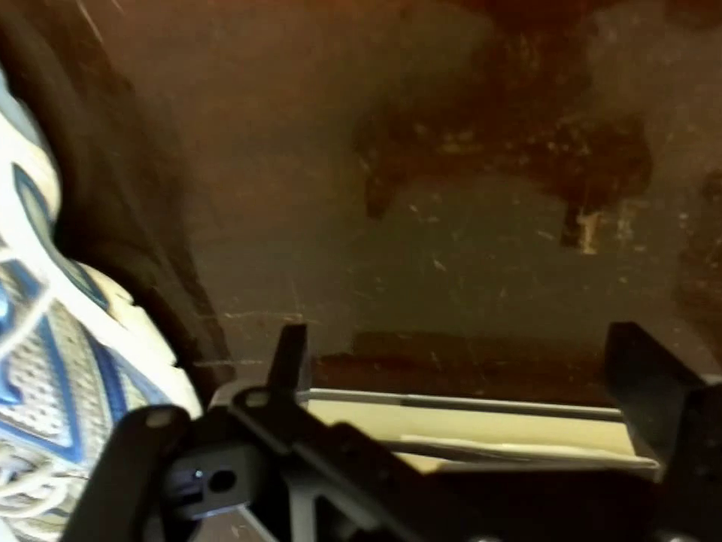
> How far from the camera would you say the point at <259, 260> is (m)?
approximately 0.223 m
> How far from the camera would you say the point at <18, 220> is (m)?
approximately 0.190 m
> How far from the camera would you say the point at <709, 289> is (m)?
approximately 0.192 m
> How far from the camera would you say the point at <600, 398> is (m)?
approximately 0.223 m
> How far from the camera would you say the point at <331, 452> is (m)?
approximately 0.090 m
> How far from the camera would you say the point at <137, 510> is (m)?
approximately 0.083 m
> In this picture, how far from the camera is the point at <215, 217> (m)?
approximately 0.216 m
